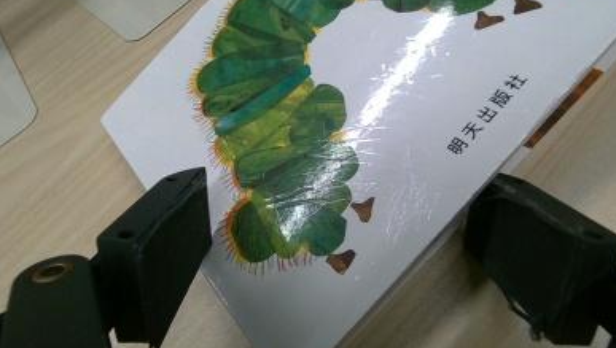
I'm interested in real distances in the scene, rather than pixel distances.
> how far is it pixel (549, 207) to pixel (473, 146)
roughly 22 millimeters
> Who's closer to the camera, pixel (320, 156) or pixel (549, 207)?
pixel (549, 207)
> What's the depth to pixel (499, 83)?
roughly 87 millimeters
